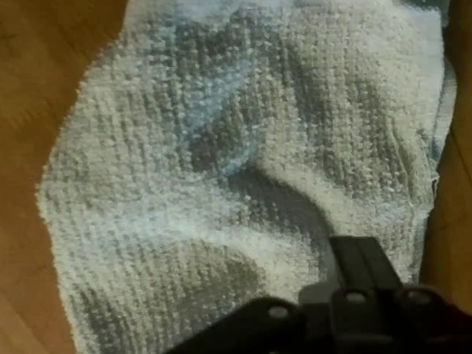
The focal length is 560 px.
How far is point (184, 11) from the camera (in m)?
0.206
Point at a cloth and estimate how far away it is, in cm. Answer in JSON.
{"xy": [250, 143], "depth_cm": 23.6}
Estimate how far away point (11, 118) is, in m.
0.238
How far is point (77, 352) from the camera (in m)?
0.247
